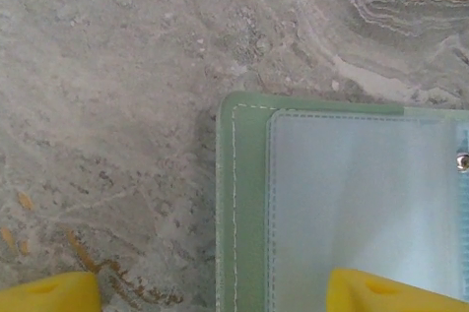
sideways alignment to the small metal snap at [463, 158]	8cm to the right
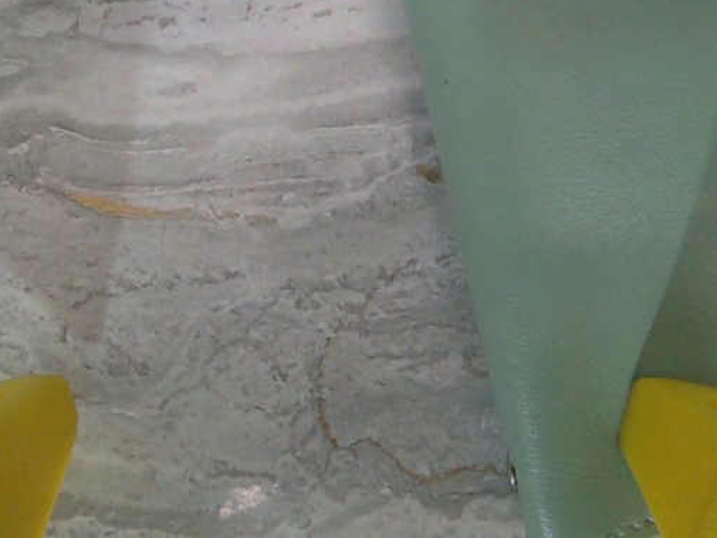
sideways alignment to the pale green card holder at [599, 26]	4cm to the right
